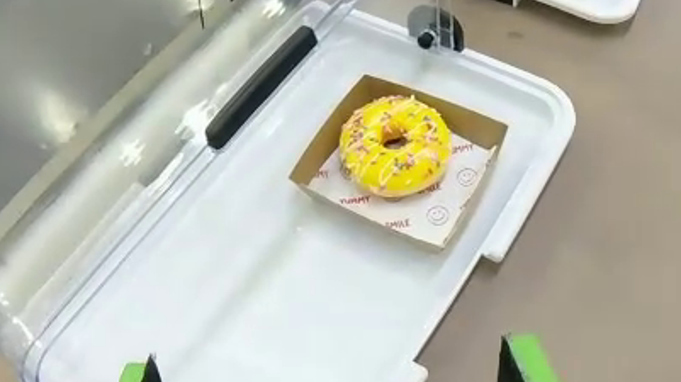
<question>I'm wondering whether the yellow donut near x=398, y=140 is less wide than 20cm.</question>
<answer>yes</answer>
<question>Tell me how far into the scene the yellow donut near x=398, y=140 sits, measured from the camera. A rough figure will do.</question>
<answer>52cm</answer>
